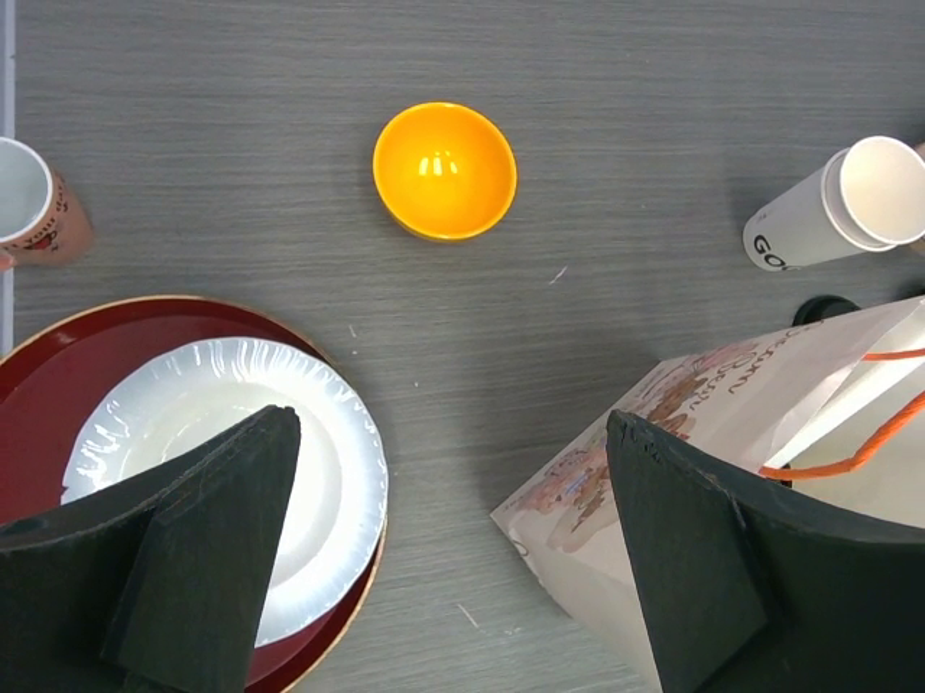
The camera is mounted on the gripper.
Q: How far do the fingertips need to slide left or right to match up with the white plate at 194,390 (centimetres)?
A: Left by 18.4cm.
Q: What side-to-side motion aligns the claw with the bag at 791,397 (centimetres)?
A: Right by 14.4cm.
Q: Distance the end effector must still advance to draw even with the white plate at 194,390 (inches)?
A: 6.0in.
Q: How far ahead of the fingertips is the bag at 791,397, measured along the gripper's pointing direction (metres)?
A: 0.056m.
